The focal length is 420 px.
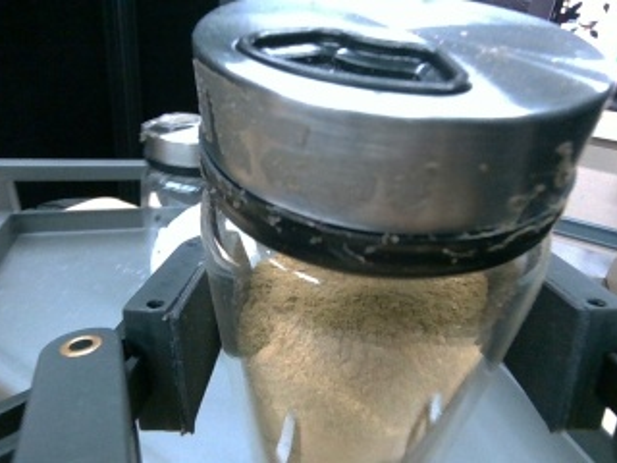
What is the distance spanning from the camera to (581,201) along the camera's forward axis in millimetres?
1275

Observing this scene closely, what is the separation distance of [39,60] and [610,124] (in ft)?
5.443

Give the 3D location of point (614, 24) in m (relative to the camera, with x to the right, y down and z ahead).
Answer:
(1.041, -0.707, 1.394)

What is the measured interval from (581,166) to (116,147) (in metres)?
1.587

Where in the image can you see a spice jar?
[375, 290]

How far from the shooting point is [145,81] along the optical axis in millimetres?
1511

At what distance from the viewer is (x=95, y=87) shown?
4.696 feet

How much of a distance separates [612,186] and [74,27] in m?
1.698

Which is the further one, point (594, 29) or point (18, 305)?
point (594, 29)

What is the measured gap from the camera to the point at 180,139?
255 millimetres

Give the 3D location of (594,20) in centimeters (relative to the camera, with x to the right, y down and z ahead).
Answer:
(99.5, -73.4, 142.3)

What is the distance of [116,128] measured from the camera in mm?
1546

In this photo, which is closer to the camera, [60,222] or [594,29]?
[60,222]

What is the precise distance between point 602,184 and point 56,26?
169.0 centimetres

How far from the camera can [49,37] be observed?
1.230 metres

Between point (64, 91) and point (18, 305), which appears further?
point (64, 91)

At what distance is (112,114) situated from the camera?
1.530 m

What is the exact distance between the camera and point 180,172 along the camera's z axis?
0.259 m
